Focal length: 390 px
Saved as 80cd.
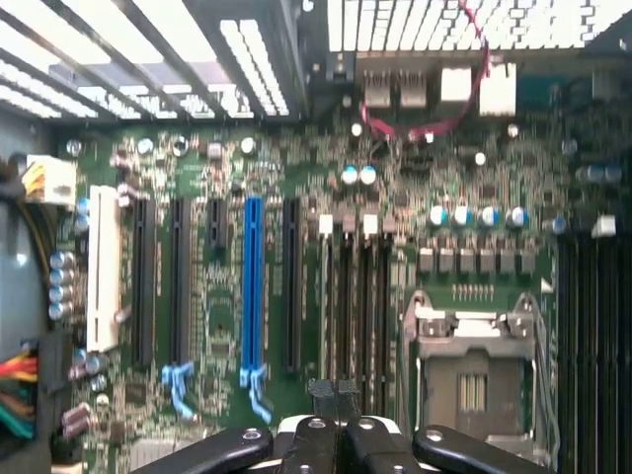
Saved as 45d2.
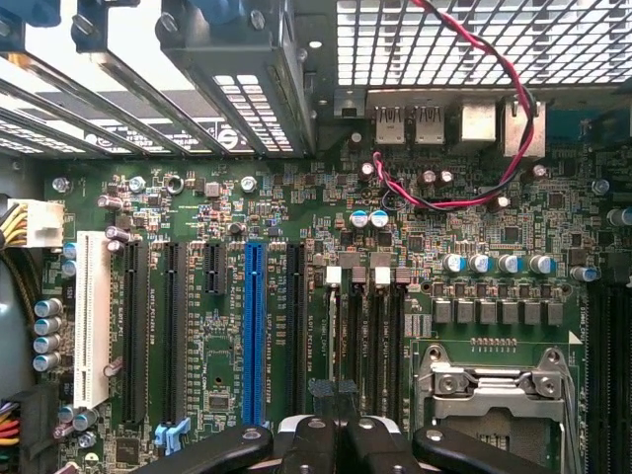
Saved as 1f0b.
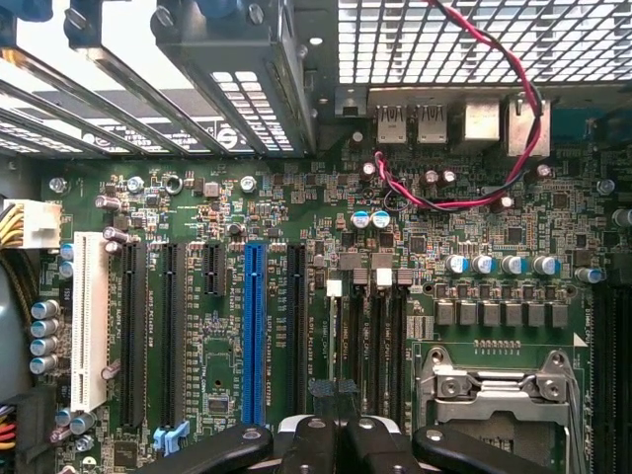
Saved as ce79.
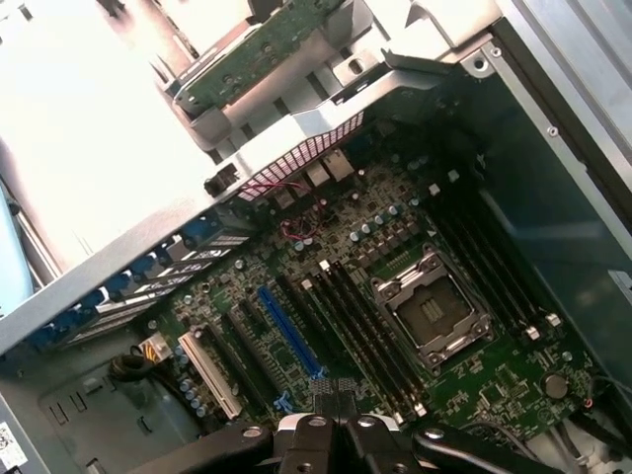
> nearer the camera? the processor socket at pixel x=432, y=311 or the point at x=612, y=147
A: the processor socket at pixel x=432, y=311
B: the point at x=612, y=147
B
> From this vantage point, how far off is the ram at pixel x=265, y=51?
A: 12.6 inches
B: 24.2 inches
A
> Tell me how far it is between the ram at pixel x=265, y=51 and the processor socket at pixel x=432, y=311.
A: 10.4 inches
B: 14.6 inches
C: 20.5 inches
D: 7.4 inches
A
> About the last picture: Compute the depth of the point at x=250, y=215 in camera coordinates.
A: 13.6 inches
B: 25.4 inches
A
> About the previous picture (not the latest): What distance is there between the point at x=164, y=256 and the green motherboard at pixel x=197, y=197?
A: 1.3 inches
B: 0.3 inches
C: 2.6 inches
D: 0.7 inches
A
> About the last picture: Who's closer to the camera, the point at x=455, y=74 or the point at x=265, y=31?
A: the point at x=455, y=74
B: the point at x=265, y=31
A
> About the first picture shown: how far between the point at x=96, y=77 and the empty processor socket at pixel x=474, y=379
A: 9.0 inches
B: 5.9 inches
A
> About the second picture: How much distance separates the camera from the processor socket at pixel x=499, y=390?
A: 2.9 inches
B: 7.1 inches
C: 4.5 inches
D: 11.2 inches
B
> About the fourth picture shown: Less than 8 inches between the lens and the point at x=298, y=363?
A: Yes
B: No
B
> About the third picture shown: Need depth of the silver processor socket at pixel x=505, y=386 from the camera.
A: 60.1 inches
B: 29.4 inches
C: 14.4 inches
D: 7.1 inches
D
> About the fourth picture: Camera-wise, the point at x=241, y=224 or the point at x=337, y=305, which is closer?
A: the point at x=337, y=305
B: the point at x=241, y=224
B
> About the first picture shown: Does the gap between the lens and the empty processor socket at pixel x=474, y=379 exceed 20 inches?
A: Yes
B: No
B
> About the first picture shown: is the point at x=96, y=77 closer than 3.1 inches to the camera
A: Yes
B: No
B
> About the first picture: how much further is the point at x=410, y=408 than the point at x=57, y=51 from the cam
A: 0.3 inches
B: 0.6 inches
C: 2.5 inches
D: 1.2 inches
C
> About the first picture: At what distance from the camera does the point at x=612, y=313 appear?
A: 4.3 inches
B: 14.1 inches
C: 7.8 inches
C
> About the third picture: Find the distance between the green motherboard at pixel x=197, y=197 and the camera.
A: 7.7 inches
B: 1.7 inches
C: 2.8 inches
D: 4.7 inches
A
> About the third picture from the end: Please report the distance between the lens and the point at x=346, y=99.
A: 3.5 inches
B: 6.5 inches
B
